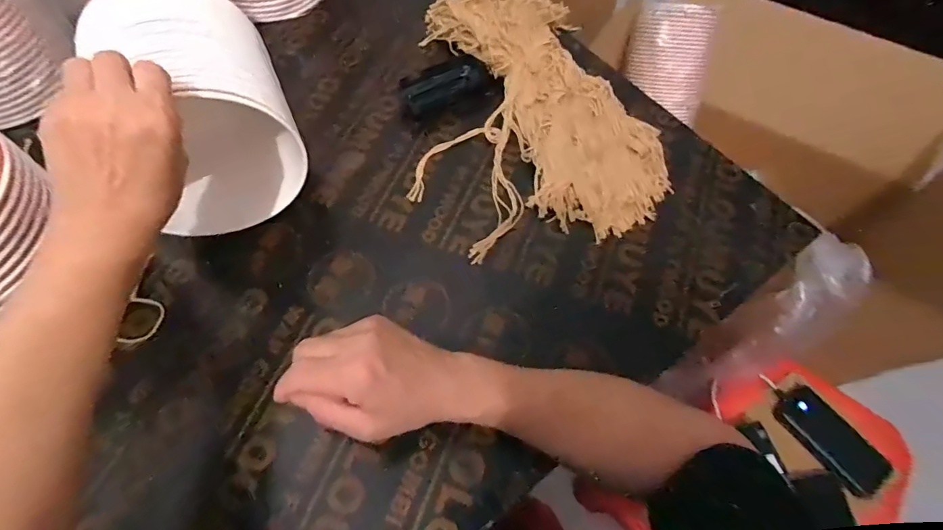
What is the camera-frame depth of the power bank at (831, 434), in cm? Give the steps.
Edges: (777, 388), (880, 488)
True size across the view: about 21.5 cm
Size in pixels = sqrt((880 - 777)^2 + (488 - 388)^2) = 144 px
Focal length: about 460 px
Distance from the camera = focal length * true size / size in pixels = 460 * 21.5 / 144 = 68.7 cm
